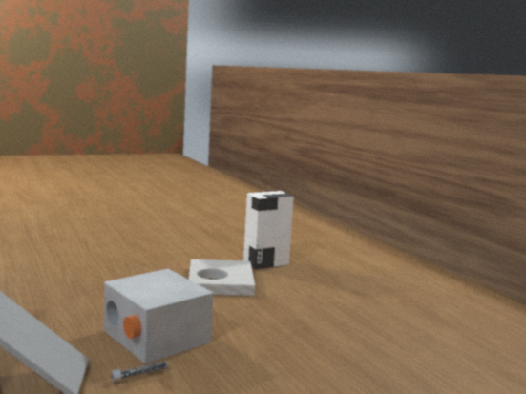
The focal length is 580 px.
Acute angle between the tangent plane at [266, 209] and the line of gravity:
0°
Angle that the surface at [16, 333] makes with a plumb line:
49°
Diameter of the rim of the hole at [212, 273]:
3.6 cm
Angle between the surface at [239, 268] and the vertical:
90°
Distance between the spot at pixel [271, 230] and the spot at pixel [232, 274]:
8.6 cm
